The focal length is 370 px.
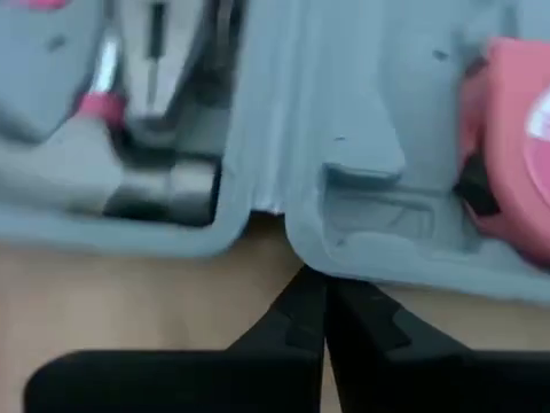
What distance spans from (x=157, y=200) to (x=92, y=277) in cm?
3.7

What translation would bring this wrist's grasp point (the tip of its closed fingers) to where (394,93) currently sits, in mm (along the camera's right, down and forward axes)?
(26, -57, 15)

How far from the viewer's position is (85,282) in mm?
113

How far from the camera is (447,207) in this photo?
114 mm

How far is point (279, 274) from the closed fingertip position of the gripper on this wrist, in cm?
1.4

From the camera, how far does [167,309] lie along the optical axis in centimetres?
11.1

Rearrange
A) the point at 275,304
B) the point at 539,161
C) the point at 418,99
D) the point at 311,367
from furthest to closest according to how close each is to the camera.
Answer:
the point at 418,99, the point at 539,161, the point at 275,304, the point at 311,367

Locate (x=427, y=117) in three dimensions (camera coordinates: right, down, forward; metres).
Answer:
(0.051, -0.030, 0.121)

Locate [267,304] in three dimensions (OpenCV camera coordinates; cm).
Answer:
(-0.2, 2.9, 11.1)

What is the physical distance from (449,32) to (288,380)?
0.446 ft

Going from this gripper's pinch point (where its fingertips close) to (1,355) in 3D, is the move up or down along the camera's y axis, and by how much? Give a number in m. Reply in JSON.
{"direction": "down", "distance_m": 0.024}

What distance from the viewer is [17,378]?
0.107 metres

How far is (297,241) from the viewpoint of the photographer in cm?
8.9

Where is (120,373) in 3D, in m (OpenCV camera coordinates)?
(-0.014, 0.016, 0.035)

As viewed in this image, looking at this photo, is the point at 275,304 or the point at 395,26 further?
the point at 395,26

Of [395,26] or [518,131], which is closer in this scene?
[518,131]

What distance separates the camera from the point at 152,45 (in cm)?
10.4

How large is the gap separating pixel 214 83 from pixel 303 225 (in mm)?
56

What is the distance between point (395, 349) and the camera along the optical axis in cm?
5.7

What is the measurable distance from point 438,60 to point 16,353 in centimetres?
16.2

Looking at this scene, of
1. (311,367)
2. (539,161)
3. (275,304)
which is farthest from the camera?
(539,161)

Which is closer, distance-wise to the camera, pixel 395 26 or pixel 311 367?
pixel 311 367

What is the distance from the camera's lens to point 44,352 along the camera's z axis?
108 millimetres

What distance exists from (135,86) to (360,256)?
0.075m

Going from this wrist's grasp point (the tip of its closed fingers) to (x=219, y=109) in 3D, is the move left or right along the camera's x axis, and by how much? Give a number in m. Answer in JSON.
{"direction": "left", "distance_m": 0.031}

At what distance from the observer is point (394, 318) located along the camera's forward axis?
2.63 inches

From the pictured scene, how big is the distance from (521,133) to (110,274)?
4.90 inches
